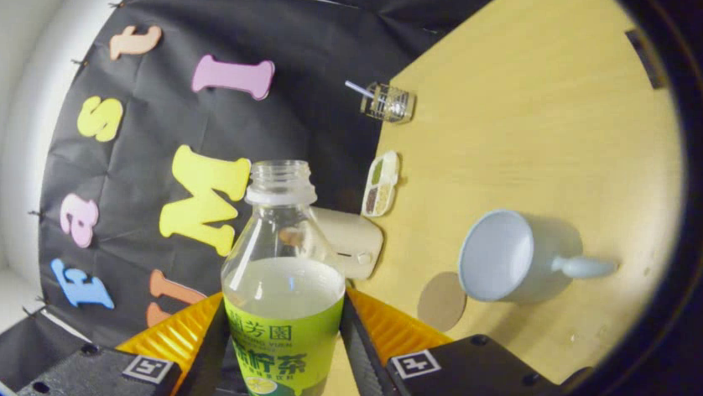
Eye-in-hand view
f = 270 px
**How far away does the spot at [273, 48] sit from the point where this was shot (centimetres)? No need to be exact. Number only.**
77

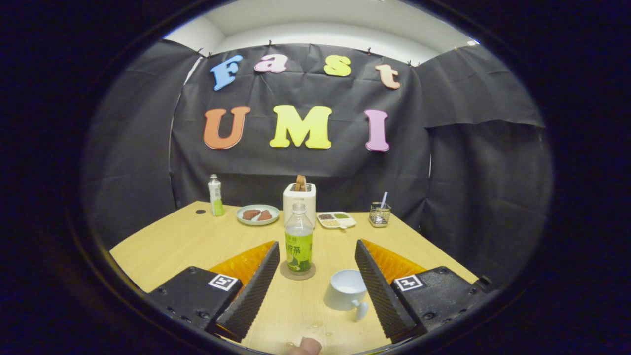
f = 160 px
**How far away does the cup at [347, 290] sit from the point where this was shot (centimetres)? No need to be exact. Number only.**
20

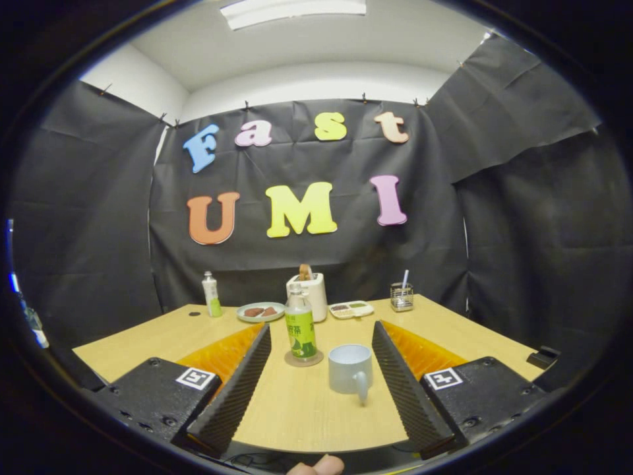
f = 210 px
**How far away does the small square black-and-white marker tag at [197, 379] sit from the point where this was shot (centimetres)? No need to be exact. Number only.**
6

